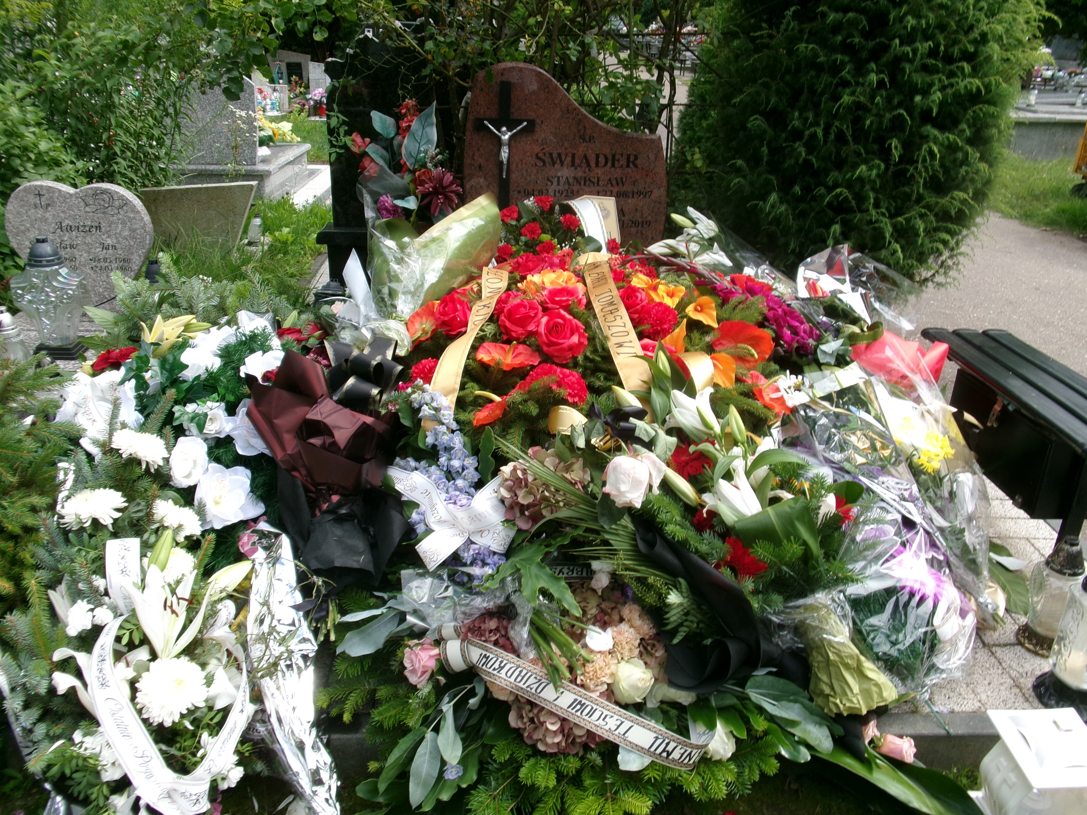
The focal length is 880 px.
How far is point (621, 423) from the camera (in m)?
1.78
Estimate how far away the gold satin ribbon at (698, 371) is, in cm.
200.0
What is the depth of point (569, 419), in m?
1.99
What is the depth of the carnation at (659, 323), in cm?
215.0
